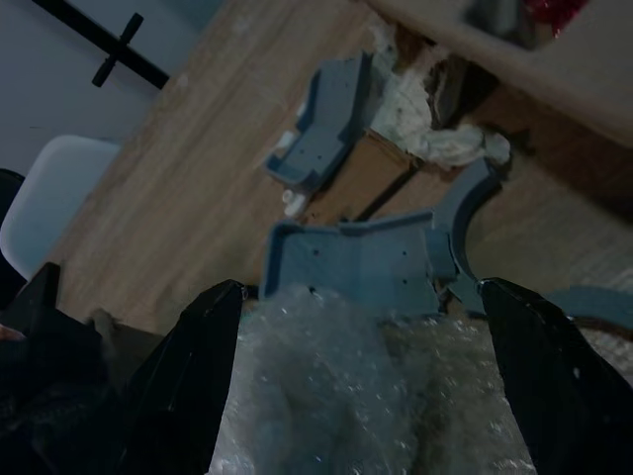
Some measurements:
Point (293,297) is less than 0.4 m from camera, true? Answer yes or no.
Yes.
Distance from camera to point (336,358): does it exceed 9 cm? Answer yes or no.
Yes.
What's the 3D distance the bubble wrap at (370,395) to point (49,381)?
About 14.8 cm apart.
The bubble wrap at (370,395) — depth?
It's about 13.6 cm away.
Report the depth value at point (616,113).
10.3 cm or so.
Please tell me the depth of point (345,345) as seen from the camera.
14.4 cm, roughly.
